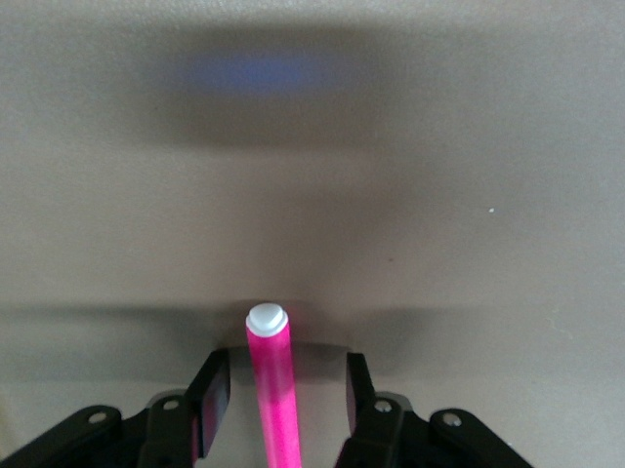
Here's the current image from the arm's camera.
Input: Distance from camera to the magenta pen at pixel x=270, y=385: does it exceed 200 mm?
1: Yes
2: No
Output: 2
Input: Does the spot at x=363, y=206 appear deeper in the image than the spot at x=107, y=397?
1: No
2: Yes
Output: 1
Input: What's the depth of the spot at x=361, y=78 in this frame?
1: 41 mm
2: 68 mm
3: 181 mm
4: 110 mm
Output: 4
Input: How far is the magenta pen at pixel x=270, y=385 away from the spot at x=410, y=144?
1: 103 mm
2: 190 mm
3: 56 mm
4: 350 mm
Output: 1
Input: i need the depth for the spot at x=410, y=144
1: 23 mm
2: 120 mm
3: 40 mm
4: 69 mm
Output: 2
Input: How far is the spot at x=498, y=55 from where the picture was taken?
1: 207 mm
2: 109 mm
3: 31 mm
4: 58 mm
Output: 2
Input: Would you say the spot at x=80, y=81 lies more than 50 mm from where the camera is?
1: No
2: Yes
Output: 2
